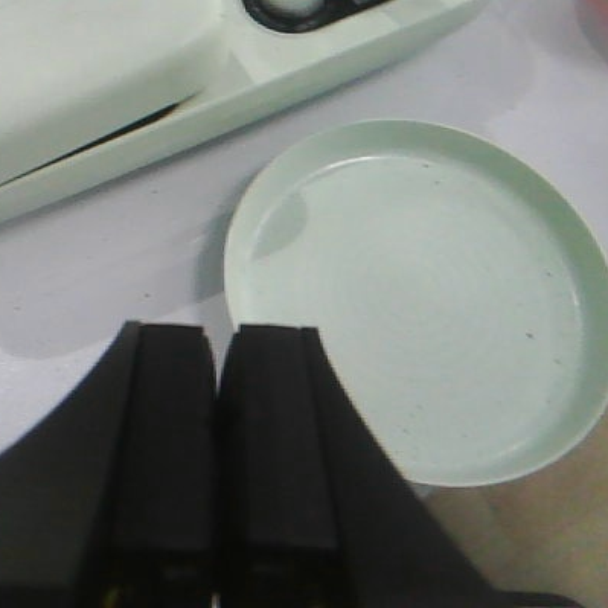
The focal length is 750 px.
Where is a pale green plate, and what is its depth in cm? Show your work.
Position in the image: (453, 284)
Edges: (282, 154), (588, 430)
Apparent span = sqrt((588 - 282)**2 + (430 - 154)**2) = 412 px
Physical span ~ 18.7 cm
Depth = focal length * physical span / apparent span = 750 * 18.7 / 412 = 34.0 cm
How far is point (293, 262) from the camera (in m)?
0.372
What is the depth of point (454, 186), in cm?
40.0
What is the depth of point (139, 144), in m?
0.350
